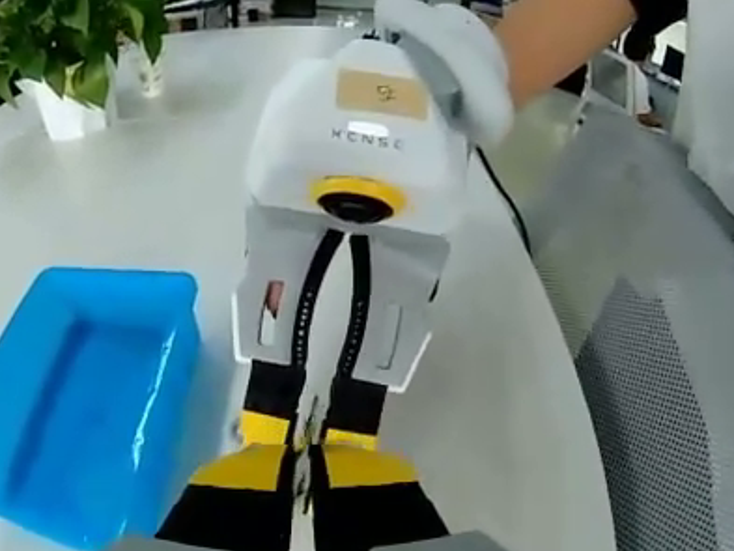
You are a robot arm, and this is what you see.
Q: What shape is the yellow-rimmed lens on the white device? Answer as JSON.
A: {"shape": "round"}
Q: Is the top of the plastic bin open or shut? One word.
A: Open
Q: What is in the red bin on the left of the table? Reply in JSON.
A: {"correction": "The bin on the left is blue, not red", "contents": "nothing visible"}
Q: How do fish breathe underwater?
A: Most fish use gills to take oxygen from the water.
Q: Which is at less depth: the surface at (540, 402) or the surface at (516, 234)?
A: The surface at (540, 402).
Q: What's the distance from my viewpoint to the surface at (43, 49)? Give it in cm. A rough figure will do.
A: 32 centimetres.
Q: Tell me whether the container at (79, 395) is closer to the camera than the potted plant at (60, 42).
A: Yes.
